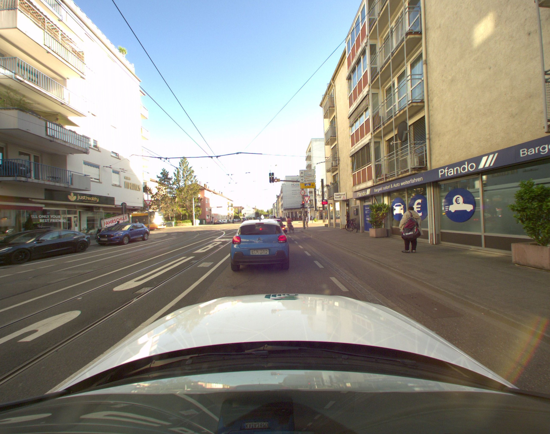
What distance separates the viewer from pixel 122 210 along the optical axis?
23006 mm

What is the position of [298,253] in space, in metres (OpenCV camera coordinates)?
(0.84, 1.57, 8.68)

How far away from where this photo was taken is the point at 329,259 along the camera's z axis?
289 inches

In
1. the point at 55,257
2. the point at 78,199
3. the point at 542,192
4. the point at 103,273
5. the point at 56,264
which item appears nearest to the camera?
the point at 542,192

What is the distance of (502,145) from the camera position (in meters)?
5.74

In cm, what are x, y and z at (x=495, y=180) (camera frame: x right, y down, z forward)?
(943, -153, 897)

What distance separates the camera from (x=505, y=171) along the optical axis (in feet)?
23.1

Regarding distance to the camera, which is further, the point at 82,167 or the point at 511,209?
the point at 82,167

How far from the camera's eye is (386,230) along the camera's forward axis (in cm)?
1131

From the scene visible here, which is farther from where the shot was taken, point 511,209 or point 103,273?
point 103,273

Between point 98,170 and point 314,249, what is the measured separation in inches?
802

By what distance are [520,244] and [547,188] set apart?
1.46 m

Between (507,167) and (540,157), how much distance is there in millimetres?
1686

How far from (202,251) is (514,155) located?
11.0m

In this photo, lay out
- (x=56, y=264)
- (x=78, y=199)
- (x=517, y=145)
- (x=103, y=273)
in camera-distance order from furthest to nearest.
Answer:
(x=78, y=199) > (x=56, y=264) > (x=103, y=273) > (x=517, y=145)

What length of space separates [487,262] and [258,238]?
5.82 metres

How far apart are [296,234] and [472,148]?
43.1ft

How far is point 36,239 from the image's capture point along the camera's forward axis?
10.9 m

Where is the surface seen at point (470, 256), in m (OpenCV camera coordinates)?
(5.48, 1.15, 5.89)

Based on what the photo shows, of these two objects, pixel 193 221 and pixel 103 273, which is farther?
pixel 193 221

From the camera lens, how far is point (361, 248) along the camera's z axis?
28.0 feet

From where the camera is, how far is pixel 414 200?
9.44 m

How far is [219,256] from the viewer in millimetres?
8409
